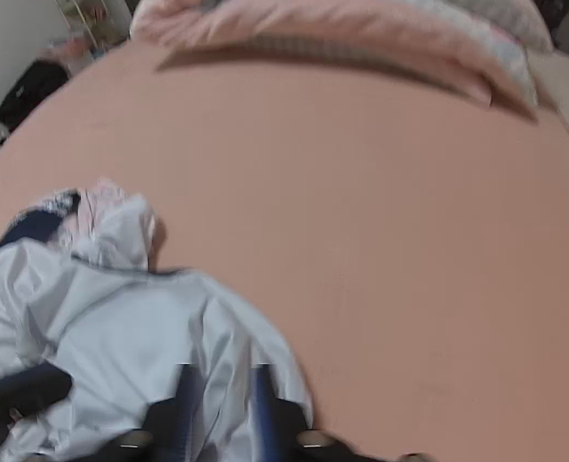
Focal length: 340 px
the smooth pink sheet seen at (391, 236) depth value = 368 mm
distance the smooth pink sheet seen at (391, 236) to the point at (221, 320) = 238 mm
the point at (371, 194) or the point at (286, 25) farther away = the point at (286, 25)
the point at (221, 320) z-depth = 199 mm
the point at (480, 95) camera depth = 540 mm
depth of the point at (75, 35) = 1750 mm
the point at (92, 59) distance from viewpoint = 1925 mm
